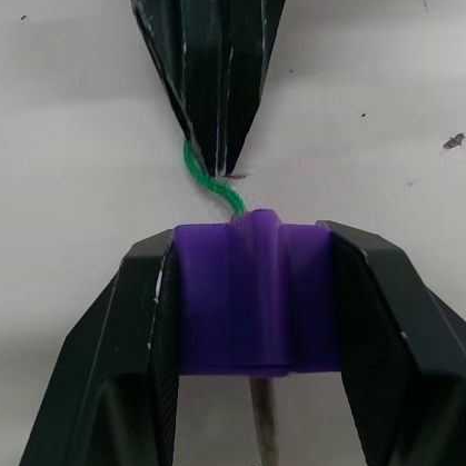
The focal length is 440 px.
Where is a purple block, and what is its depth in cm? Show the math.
Location: (259, 300)
Edge pixels: (252, 212), (260, 377)
Apparent size = sqrt((260 - 252)^2 + (377 - 212)^2) = 165 px
Real size: about 3.0 cm
Distance from the camera = focal length * real size / apparent size = 440 * 3.0 / 165 = 8.0 cm
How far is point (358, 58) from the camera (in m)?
0.122
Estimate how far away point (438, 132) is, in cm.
11.7
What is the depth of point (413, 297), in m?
0.065
